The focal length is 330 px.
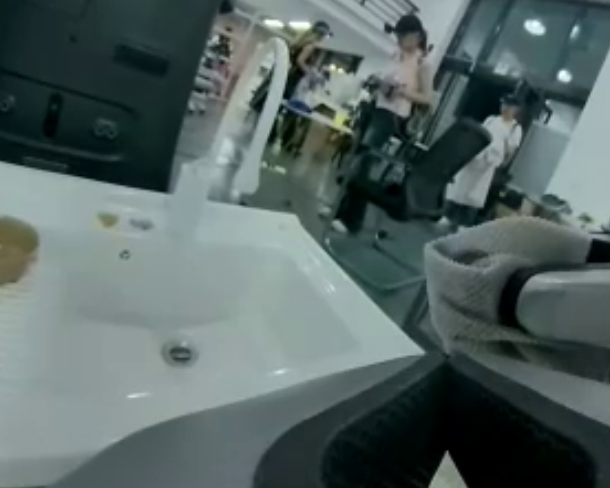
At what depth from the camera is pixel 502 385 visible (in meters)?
0.075

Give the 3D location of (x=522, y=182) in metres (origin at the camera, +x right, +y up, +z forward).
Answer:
(2.964, 0.827, 3.935)

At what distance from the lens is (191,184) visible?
586 millimetres

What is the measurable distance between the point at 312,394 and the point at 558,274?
0.306 feet

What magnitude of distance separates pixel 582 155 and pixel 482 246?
446.1 cm

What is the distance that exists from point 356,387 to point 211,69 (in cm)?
461.8

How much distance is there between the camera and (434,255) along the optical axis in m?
0.126

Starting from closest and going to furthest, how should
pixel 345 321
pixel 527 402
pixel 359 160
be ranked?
pixel 527 402 < pixel 345 321 < pixel 359 160

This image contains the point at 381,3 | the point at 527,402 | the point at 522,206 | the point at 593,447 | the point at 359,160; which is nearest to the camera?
the point at 593,447

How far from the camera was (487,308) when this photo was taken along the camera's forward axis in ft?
0.373

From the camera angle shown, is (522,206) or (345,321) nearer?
(345,321)

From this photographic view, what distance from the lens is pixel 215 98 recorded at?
410.9 centimetres

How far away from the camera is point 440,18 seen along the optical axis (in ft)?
15.786

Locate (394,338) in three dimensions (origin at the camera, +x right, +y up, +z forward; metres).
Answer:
(0.136, -0.156, 0.529)

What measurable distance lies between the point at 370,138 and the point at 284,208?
81.4cm

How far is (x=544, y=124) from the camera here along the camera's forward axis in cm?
365.3

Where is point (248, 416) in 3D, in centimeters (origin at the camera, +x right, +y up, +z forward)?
(-1.5, -4.0, 8.0)

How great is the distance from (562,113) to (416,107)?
128.98 inches

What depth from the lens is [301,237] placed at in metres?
0.755

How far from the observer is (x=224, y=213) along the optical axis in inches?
28.35

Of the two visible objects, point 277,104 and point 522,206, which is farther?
point 522,206

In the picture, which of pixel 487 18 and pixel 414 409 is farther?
pixel 487 18

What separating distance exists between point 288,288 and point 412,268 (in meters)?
1.647
